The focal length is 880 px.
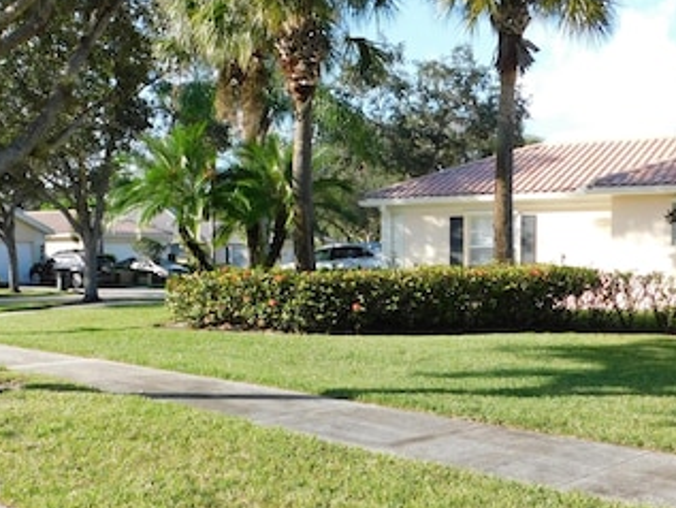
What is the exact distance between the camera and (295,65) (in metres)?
16.1

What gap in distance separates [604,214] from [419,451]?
1490 cm

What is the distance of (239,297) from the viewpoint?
49.9 ft

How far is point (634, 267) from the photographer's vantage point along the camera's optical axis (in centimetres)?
1915

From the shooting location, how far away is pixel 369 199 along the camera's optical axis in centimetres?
2299

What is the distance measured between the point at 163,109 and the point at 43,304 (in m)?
7.08

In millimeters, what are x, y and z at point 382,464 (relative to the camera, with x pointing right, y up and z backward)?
(317, -1489, -6129)

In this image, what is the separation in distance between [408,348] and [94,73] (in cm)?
710

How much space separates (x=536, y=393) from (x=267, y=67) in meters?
11.5

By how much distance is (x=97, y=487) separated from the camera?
575 cm

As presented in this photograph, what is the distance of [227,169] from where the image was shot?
60.3 feet

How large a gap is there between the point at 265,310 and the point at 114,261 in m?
29.4

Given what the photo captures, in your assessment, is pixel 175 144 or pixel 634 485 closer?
pixel 634 485

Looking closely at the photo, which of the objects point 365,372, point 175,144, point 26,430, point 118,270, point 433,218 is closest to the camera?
point 26,430

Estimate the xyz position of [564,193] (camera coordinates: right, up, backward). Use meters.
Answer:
(5.24, 1.39, -20.40)

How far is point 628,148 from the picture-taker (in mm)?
21788

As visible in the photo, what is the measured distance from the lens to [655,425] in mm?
7211

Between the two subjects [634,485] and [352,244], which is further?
[352,244]

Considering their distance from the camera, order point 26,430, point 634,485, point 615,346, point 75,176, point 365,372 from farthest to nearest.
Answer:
point 75,176
point 615,346
point 365,372
point 26,430
point 634,485

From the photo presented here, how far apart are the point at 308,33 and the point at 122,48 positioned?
181 inches

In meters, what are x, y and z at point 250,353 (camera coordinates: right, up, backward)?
(-1.21, -1.38, -12.07)

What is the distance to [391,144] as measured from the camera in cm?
4255
